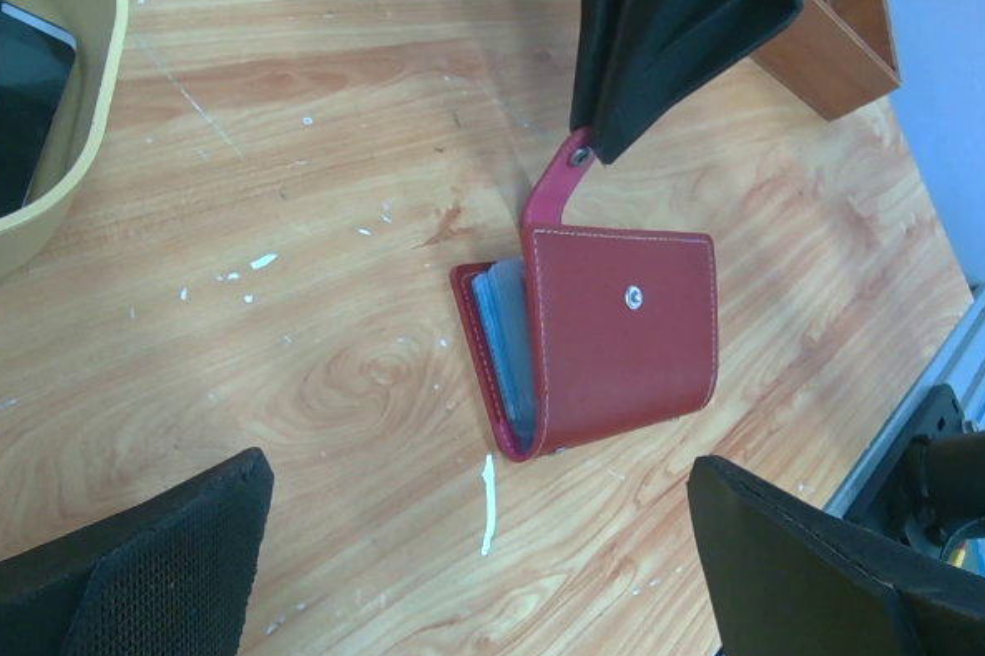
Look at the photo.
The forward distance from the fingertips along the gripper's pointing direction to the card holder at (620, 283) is 11.4cm.
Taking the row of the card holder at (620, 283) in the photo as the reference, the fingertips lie below it.
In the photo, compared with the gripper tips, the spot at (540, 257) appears higher.
